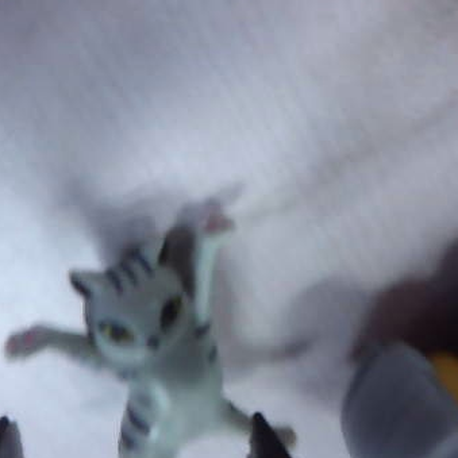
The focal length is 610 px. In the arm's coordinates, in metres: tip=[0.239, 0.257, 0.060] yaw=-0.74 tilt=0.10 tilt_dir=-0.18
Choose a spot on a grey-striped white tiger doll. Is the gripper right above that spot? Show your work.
Grey-striped white tiger doll: pixel (147, 304)
Where the gripper would land: (139, 365)
Error right in the picture ≈ 0.001 m
Error up in the picture ≈ 0.011 m
Picture right, in the arm's axes = (cos(yaw), sin(yaw)) = (cos(-0.74), sin(-0.74)) = (0.738, -0.674)
Picture up, in the arm's axes = (-sin(yaw), cos(yaw)) = (0.674, 0.738)
Move = error right × picture right + error up × picture up = 0.001 × (0.738, -0.674) + 0.011 × (0.674, 0.738) = (0.008, 0.007) m
New position = tip + move = (0.239, 0.257) + (0.008, 0.007) = (0.247, 0.264) m
Distance to move = √(0.008² + 0.007²) = 0.011 m
Lined up (within 0.02 m)? 0.011 < 0.02, so yes
